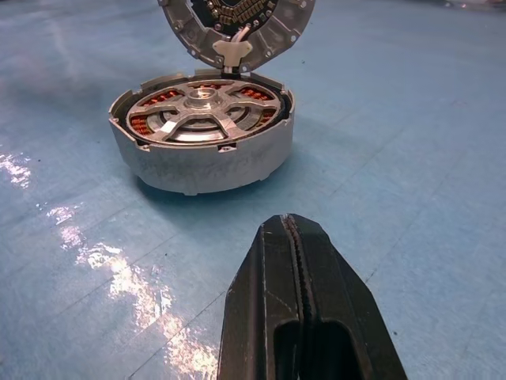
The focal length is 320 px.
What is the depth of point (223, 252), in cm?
15.2
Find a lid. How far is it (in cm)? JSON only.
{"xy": [232, 35], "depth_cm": 19.1}
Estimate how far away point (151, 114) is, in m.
0.183
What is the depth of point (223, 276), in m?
0.141
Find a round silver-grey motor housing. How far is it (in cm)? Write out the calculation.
Pixel: (209, 131)
Opposite edges: (117, 142), (293, 120)
Apparent span = √((293 − 117)² + (142 − 120)²) = 177 px
Actual span ≈ 9.7 cm
Depth = focal length × actual span / apparent span = 320 × 9.7 / 177 = 17.5 cm
